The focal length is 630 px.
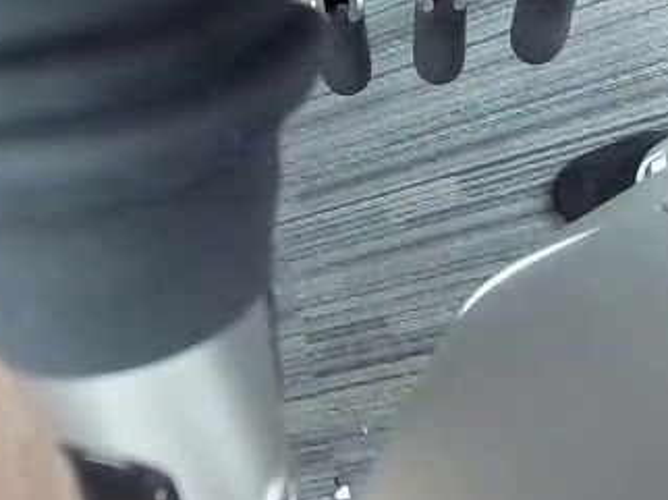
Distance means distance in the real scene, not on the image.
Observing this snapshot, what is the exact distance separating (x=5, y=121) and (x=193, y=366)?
2.9 centimetres

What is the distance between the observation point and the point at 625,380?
8.5 cm

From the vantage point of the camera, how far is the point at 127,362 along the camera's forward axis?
0.063m

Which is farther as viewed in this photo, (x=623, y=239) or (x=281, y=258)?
(x=281, y=258)

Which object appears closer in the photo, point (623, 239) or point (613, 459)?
point (613, 459)

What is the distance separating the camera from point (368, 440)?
0.634 metres

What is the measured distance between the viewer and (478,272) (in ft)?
1.941

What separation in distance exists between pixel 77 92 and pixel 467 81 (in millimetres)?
575

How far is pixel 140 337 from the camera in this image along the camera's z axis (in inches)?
2.45

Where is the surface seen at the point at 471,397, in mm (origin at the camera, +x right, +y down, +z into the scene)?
(21, 23, 98)

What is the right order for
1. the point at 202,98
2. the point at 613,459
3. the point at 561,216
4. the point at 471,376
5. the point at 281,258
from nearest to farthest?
the point at 202,98 < the point at 613,459 < the point at 471,376 < the point at 561,216 < the point at 281,258

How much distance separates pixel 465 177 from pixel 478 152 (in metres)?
0.026

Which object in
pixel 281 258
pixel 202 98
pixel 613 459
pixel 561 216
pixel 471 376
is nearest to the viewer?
pixel 202 98

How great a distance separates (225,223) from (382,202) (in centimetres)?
56.0

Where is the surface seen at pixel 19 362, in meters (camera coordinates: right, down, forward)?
(-0.031, 0.011, 0.064)

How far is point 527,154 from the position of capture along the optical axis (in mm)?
572

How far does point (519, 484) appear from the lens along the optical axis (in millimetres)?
78

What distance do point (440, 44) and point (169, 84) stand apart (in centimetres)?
16.0

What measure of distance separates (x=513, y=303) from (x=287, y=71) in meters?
0.072

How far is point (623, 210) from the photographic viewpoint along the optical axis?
0.169 metres

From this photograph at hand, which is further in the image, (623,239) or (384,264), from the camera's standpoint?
(384,264)

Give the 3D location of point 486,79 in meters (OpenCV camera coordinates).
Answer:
(0.145, -0.162, 0.579)

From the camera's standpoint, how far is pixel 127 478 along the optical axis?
69 millimetres
